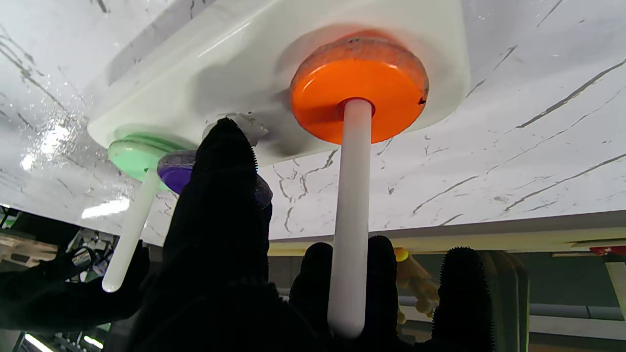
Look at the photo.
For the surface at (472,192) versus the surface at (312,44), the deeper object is the surface at (472,192).
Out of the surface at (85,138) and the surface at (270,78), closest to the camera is the surface at (270,78).
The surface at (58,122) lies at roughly 0.233 meters from the camera.
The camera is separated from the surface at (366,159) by 0.091 meters.
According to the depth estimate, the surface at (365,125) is 0.094 meters from the camera.
